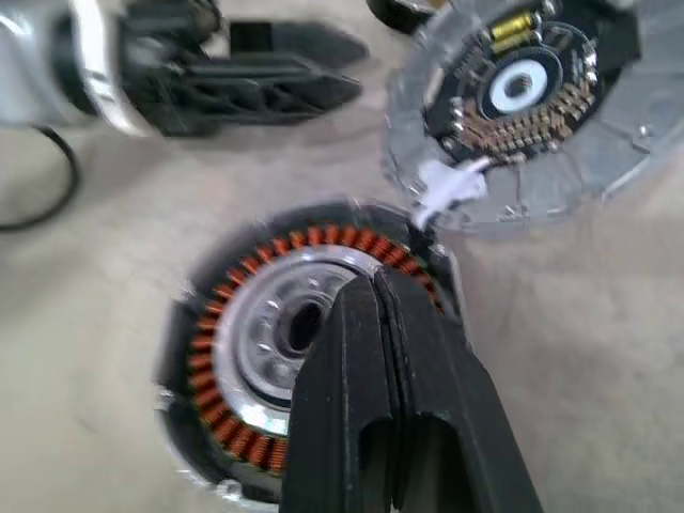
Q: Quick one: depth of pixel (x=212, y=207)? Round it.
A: 0.20 metres.
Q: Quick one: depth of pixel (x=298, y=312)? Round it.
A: 0.13 metres.
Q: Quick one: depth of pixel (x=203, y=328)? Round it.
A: 0.14 metres.
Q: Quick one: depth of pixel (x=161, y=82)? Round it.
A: 0.17 metres.
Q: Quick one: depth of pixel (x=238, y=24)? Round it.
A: 0.22 metres.
